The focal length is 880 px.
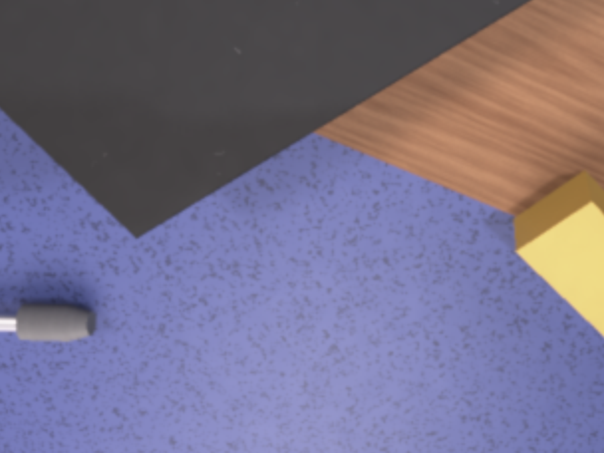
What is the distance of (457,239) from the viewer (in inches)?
10.20

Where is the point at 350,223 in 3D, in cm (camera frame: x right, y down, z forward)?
(1.5, -0.1, 26.2)

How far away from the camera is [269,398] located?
31.1 centimetres

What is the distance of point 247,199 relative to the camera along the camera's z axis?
0.262 meters

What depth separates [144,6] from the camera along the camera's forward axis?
18.8 centimetres

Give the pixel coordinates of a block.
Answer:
(601, 261)

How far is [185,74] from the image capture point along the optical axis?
0.643 ft

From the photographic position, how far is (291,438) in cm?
32.2

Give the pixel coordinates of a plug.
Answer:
(22, 320)

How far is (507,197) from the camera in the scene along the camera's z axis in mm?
245

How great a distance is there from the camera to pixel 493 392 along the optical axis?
29.4cm

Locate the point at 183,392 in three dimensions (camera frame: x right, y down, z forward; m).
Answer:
(-0.040, 0.058, 0.315)
